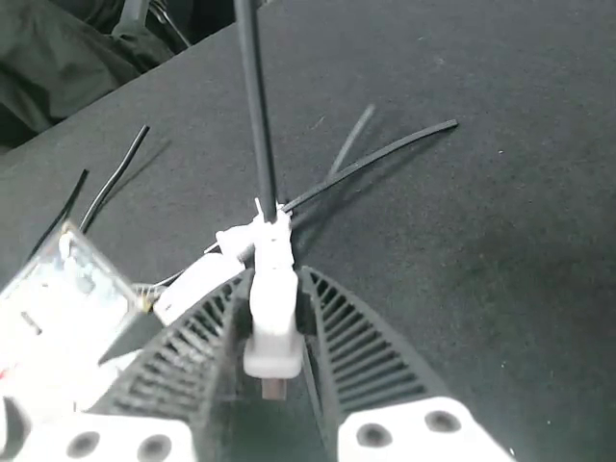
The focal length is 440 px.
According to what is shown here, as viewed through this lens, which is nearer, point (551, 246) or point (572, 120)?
point (551, 246)

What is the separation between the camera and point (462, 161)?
255 millimetres

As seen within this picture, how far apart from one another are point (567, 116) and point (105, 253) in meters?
0.319

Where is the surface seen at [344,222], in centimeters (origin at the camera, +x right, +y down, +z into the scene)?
(2.5, -0.1, 26.6)

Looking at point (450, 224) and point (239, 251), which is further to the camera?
point (239, 251)

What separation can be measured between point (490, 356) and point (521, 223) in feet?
0.231

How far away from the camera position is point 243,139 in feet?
1.084

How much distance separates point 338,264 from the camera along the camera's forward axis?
25.5cm

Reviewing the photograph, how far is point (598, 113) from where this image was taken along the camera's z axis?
0.776ft

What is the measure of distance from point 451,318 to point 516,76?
0.154 m

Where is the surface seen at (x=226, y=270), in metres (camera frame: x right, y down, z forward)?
(-0.044, 0.027, 0.251)

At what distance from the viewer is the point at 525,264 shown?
217 mm

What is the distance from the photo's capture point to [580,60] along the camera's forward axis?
0.254 m

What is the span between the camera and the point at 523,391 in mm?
194

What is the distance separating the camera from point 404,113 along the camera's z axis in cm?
28.5

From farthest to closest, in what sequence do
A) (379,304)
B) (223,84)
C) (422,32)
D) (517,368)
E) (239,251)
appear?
(223,84)
(422,32)
(239,251)
(379,304)
(517,368)

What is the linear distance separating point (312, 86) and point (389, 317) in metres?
0.185

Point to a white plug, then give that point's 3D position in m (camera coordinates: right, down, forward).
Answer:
(270, 323), at (-0.009, 0.027, 0.119)
